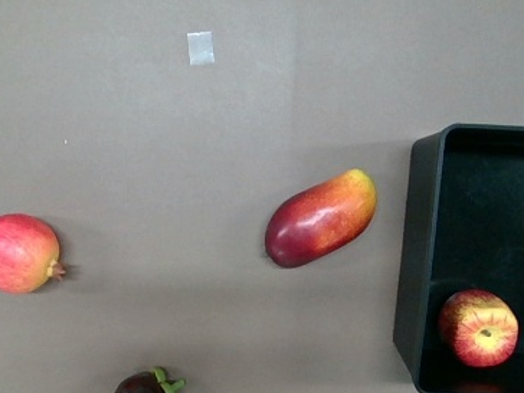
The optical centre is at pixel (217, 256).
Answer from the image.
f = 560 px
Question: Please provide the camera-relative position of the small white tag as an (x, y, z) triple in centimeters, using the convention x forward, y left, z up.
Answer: (54.0, 1.8, 20.9)

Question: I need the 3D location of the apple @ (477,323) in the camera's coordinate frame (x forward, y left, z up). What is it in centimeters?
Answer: (52.7, -24.6, -6.3)

